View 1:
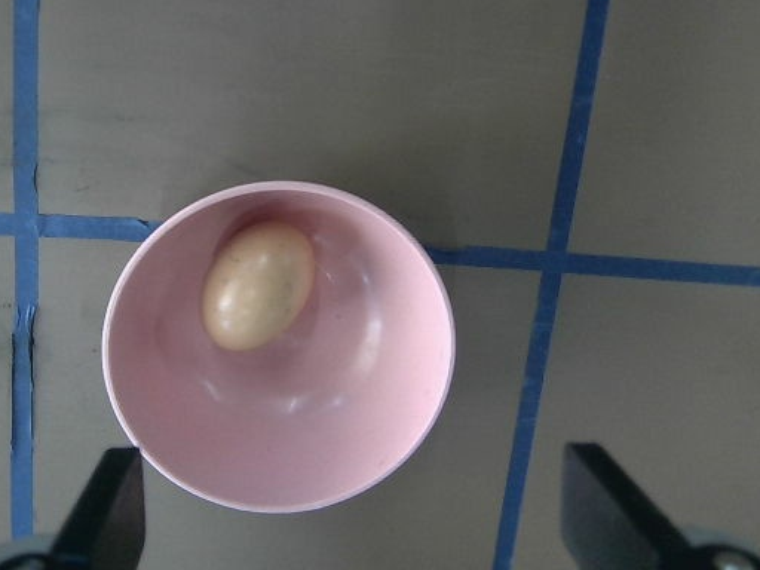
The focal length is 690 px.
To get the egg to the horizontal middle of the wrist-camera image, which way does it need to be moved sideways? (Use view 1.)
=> right
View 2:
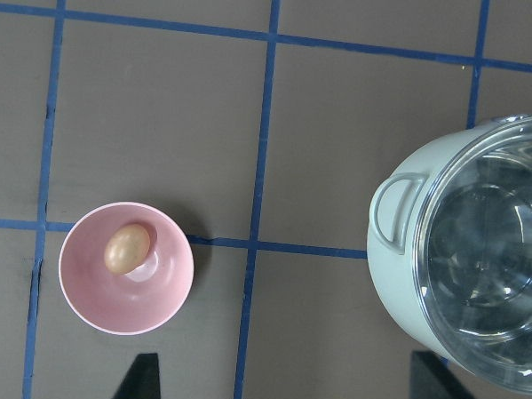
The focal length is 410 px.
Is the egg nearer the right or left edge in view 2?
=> left
